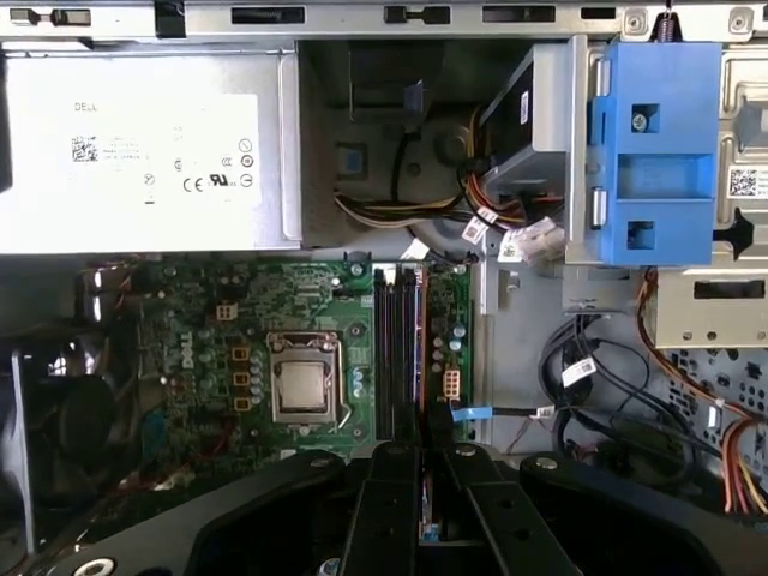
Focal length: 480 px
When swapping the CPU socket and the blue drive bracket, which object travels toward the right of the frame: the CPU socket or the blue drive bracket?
the CPU socket
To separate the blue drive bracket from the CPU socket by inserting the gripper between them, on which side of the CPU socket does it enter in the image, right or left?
right
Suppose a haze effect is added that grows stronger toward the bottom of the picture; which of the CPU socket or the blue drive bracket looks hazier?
the CPU socket
